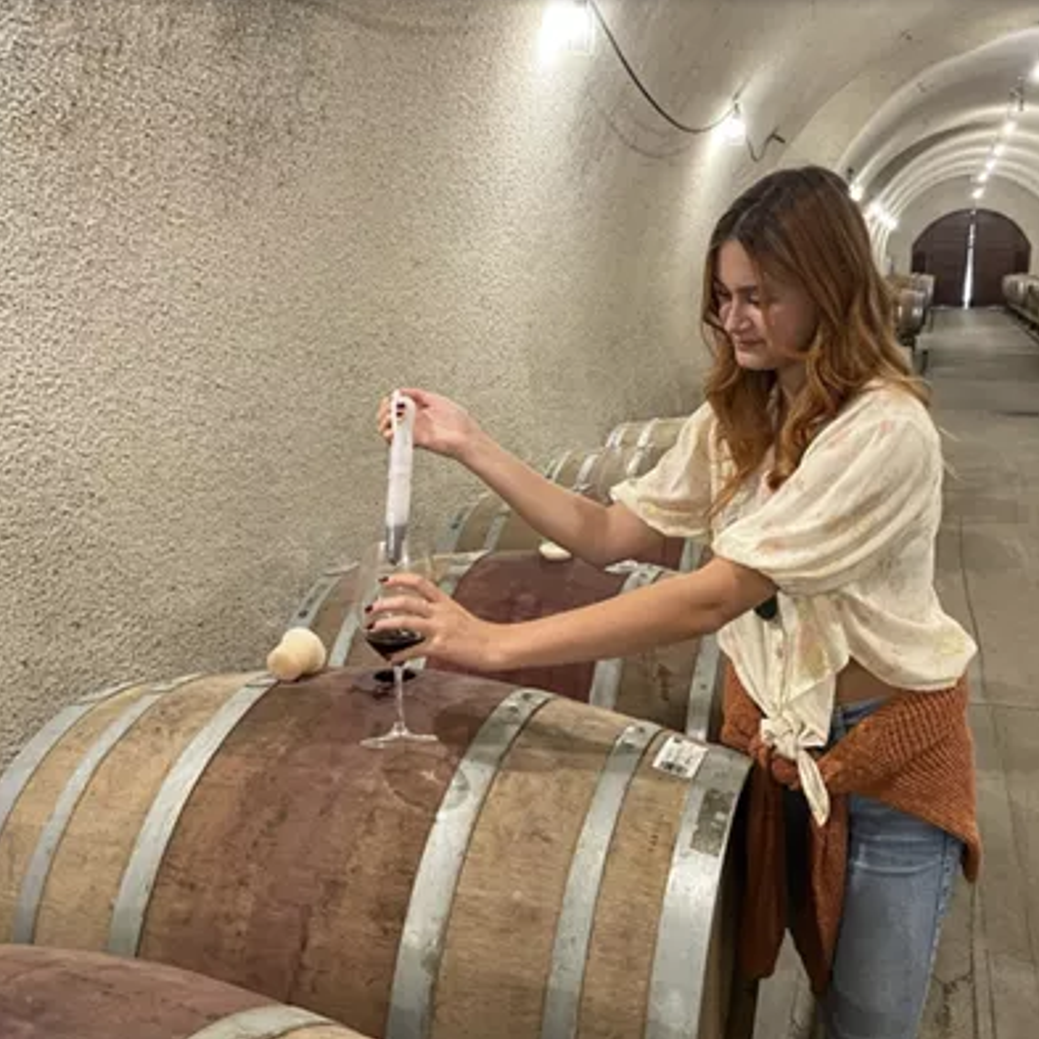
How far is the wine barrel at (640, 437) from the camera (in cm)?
450.4
